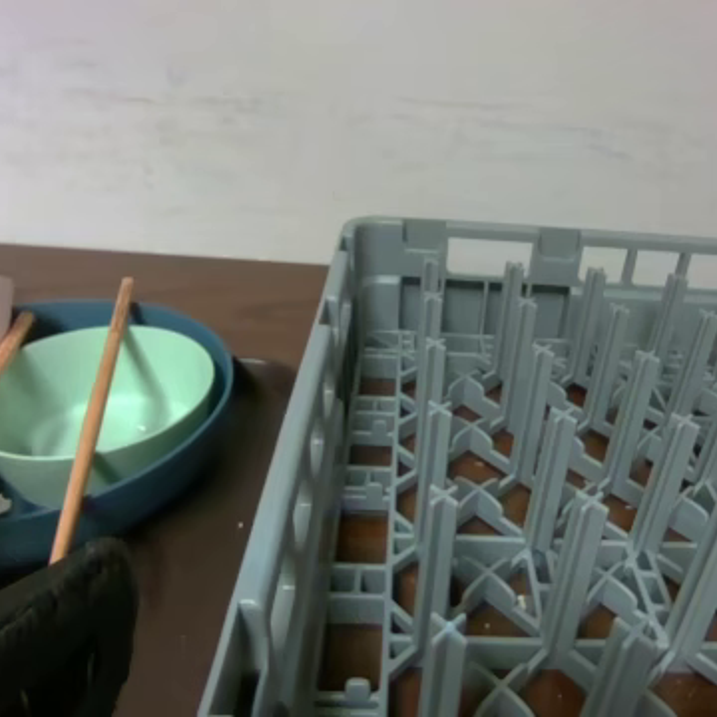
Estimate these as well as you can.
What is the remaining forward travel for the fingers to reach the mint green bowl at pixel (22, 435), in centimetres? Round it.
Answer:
roughly 22 centimetres
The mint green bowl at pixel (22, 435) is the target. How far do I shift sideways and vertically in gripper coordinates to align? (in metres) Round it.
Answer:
0.23 metres to the left / 0.11 metres down
